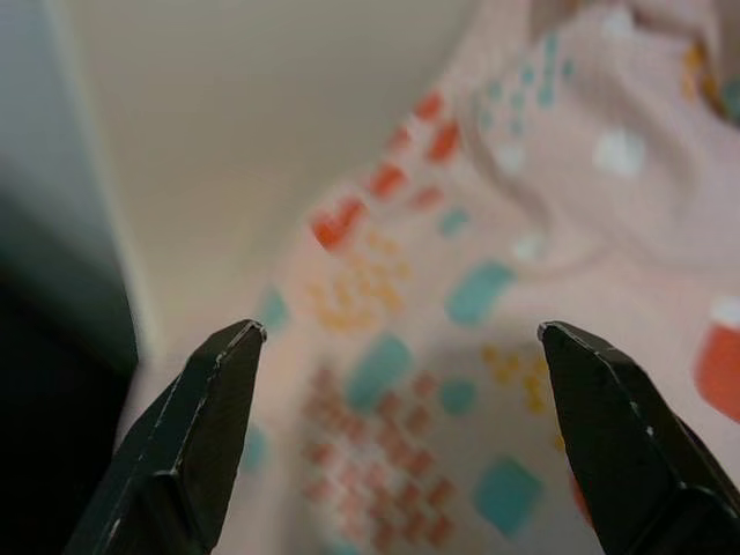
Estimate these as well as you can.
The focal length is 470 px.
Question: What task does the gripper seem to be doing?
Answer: It seems to be reaching towards a piece of cloth, perhaps to grasp it, though the exact goal isn't clear.

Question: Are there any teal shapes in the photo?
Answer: Yes, there are several teal shapes.

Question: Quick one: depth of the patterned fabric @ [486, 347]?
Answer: 14.0 cm

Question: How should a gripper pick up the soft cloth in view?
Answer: It should pinch a raised fold gently and lift slowly so the cloth doesn't snag or slip.

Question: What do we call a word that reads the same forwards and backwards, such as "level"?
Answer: It is called a palindrome.

